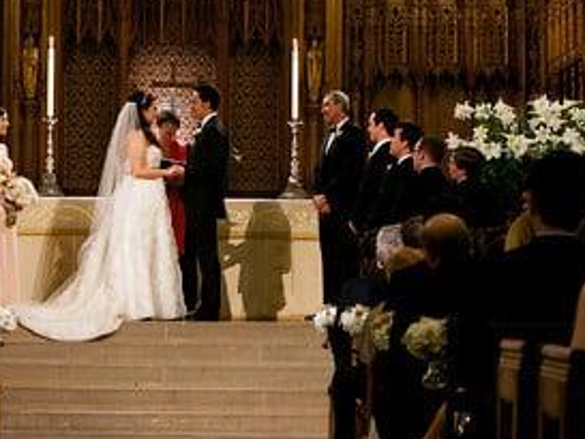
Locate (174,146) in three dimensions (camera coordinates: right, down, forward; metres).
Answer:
(-1.01, -0.62, 16.74)

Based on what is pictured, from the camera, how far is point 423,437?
310 inches

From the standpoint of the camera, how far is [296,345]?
14646 mm

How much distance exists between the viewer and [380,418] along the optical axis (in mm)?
8244

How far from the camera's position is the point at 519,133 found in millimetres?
11985

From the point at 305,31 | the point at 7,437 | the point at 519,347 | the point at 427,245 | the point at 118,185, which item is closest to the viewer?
the point at 519,347

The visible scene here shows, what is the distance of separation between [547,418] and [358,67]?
19.0m

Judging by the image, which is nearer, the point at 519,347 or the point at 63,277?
the point at 519,347

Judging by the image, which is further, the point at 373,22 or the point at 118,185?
the point at 373,22

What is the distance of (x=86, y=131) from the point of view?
79.0 feet

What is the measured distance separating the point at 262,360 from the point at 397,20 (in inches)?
410

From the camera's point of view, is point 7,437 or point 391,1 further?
point 391,1

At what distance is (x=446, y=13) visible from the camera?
24.2 m

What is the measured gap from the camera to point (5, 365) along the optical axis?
13805 mm

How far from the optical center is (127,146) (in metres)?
15.8

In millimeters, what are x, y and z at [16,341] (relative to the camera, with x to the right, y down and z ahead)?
(-2076, 920, 14685)

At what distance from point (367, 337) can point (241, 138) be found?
15.8 meters

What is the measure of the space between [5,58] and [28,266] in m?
7.22

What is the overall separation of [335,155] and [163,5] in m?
9.43

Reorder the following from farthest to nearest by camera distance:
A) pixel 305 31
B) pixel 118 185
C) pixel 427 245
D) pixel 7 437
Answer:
1. pixel 305 31
2. pixel 118 185
3. pixel 7 437
4. pixel 427 245

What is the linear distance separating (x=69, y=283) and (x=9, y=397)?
2.71m

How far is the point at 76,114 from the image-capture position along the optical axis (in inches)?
944

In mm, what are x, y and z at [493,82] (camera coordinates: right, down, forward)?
(2473, -1688, 24283)
